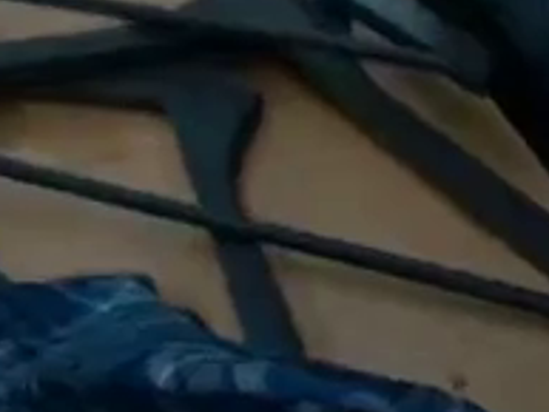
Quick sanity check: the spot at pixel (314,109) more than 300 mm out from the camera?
yes

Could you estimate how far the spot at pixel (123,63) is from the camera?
491 mm

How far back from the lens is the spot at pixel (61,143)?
475 mm

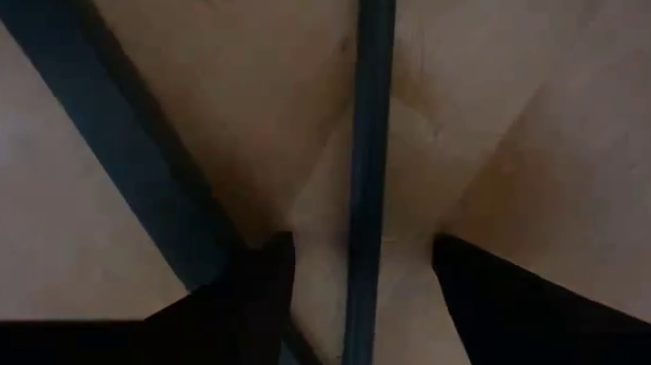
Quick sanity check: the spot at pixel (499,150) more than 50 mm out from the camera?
yes

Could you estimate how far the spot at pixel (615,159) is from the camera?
100 mm

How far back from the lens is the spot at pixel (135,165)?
103 mm

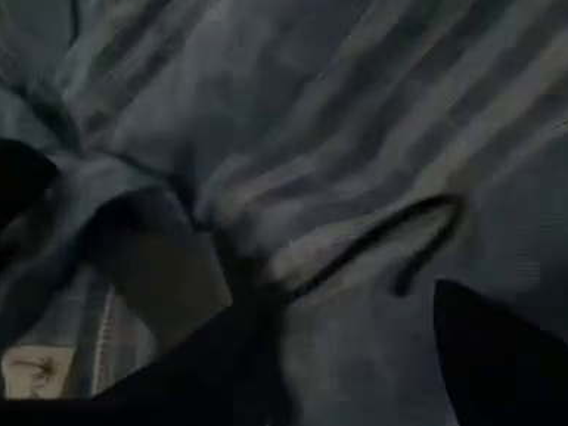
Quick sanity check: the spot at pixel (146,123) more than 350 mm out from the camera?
no

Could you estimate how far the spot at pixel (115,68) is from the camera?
226 mm

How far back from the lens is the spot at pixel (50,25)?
254 mm

